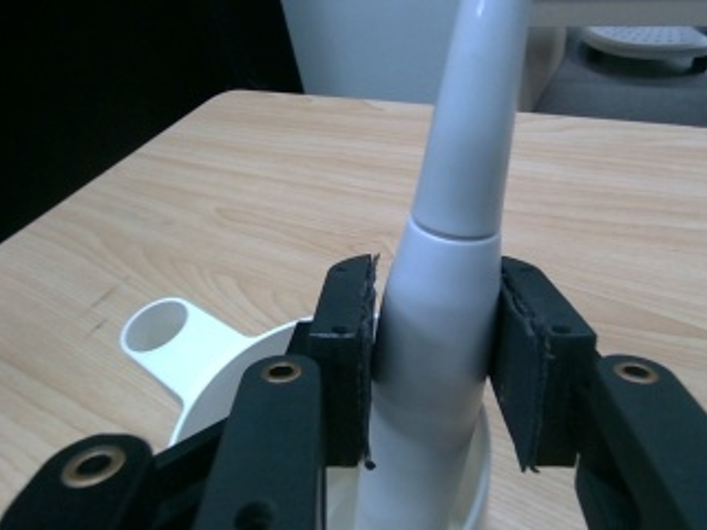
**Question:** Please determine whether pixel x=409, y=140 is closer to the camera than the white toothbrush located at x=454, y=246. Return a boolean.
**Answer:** false

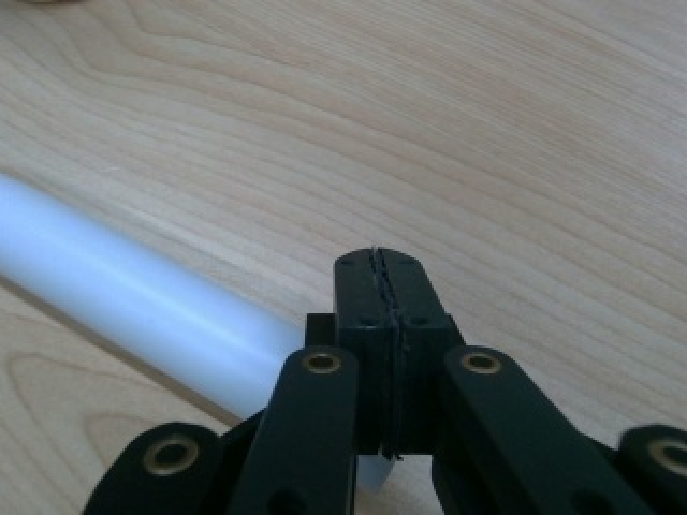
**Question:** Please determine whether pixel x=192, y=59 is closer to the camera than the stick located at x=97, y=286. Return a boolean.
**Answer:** false

